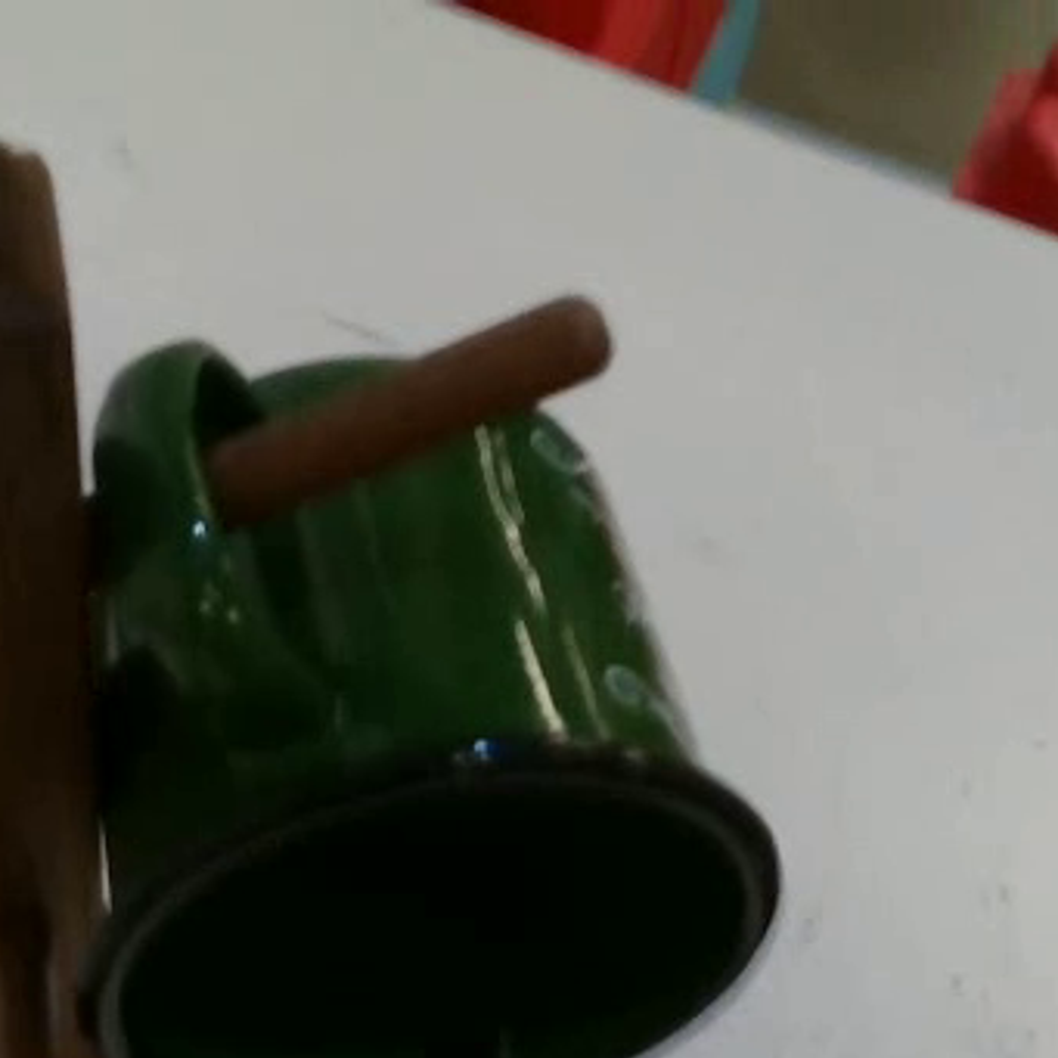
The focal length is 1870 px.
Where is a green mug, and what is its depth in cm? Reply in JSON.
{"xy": [404, 798], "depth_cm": 20.8}
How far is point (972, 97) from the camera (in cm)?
165.5
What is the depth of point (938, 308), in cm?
66.2
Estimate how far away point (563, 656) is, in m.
0.217
